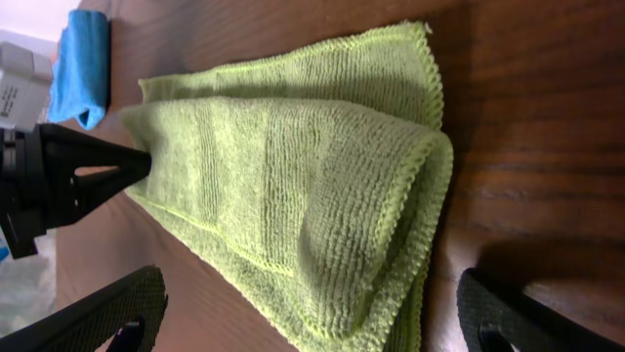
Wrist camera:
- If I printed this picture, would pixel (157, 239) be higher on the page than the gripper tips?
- Yes.
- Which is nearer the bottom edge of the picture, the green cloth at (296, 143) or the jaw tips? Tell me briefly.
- The jaw tips are nearer the bottom of the picture than the green cloth at (296, 143).
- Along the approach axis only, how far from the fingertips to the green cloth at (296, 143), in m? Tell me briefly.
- Roughly 0.040 m.
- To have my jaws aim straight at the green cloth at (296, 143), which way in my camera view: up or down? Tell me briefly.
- Go up to aim at the green cloth at (296, 143).
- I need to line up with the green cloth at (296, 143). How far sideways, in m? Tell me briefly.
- 0.005 m to the left, more or less.
